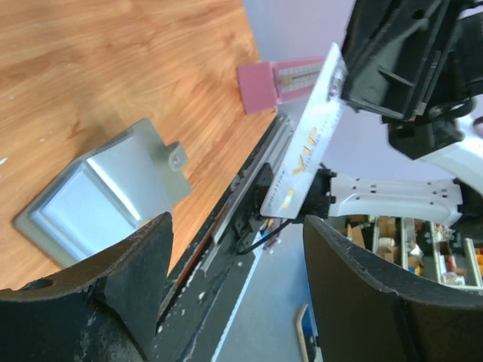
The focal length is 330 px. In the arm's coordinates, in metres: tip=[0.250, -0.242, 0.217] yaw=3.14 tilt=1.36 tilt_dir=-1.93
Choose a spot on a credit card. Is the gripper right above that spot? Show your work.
Credit card: pixel (308, 136)
Going straight down, the gripper lands at: (5, 238)
Error right in the image ≈ 0.023 m
Error up in the image ≈ 0.043 m
Image right, in the arm's axes = (cos(yaw), sin(yaw)) = (cos(3.14), sin(3.14)) = (-1.000, 0.002)
Image up, in the arm's axes = (-sin(yaw), cos(yaw)) = (-0.002, -1.000)
Move = error right · image right + error up · image up = 0.023 · (-1.000, 0.002) + 0.043 · (-0.002, -1.000) = (-0.023, -0.043) m
Target = tip + move = (0.250, -0.242) + (-0.023, -0.043) = (0.227, -0.285) m
Length of the move = √((-0.023)² + (-0.043)²) = 0.049 m
Lined up (within 0.02 m)? 0.049 ≥ 0.02, so no
